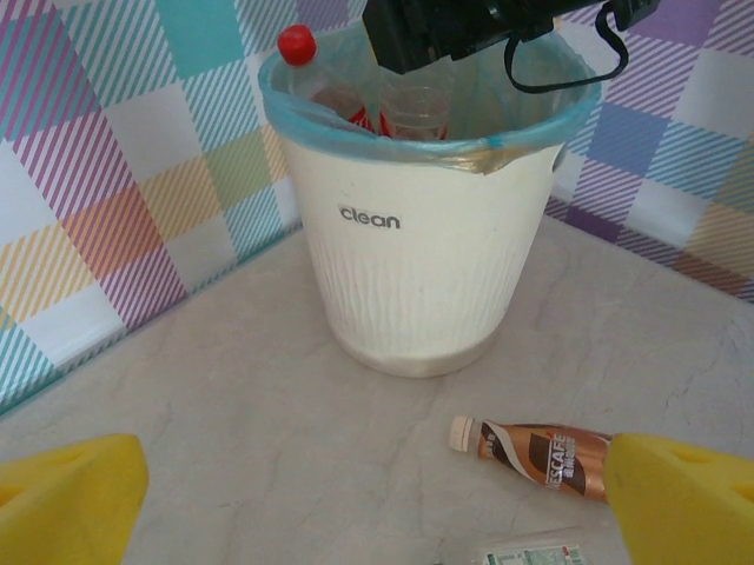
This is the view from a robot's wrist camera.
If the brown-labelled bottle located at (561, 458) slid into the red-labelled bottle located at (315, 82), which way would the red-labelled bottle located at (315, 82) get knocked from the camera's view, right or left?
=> Left
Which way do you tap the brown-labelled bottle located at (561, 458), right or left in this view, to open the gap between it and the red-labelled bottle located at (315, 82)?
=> Right
